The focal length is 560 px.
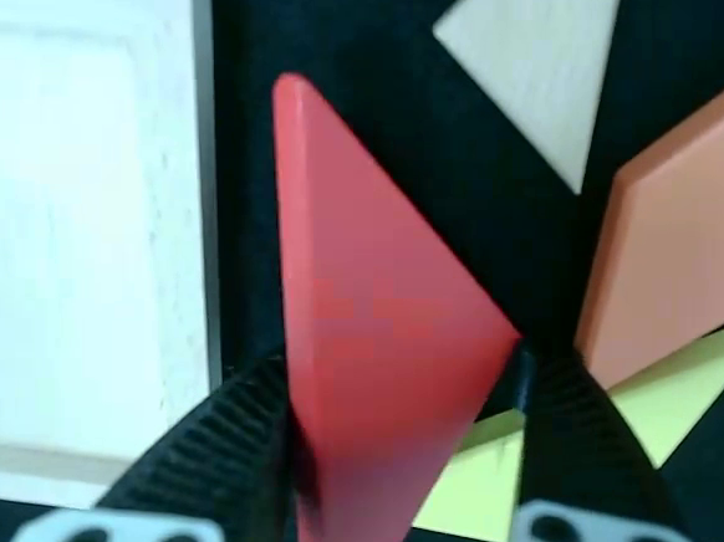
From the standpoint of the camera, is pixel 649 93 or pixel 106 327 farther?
pixel 106 327

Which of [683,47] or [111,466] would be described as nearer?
[683,47]

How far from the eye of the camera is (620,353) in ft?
0.36

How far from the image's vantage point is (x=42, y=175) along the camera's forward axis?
0.10m

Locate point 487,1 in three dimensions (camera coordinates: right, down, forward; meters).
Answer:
(0.018, -0.038, 0.080)

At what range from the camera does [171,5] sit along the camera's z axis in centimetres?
8.3

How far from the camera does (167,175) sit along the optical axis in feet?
0.32

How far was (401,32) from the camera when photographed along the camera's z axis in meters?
0.09

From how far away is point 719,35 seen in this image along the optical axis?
0.291ft

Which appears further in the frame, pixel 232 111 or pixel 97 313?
pixel 97 313

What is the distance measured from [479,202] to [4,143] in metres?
0.09

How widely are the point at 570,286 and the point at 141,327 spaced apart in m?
0.09

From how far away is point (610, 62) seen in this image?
91 mm

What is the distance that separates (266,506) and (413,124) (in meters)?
0.07

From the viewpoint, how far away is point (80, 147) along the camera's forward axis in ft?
0.33

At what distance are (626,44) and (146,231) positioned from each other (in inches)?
3.51

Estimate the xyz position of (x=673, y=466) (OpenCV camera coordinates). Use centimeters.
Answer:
(7.5, 4.7, 13.7)

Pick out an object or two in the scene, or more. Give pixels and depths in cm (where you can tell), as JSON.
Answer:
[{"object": "red triangle", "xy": [350, 266]}, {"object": "cream triangle", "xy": [536, 54], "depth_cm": 8.3}]
